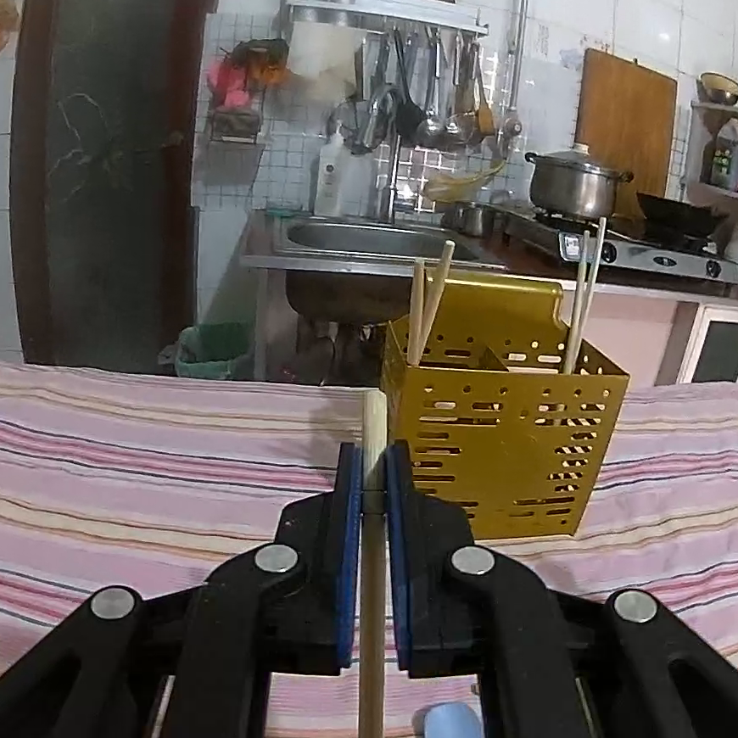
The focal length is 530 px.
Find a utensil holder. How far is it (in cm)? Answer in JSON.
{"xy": [506, 438], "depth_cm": 31.3}
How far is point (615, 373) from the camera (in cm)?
32.4
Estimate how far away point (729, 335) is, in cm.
133.0
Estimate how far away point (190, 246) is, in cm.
155.2
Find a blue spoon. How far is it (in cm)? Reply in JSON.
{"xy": [455, 737], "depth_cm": 19.0}
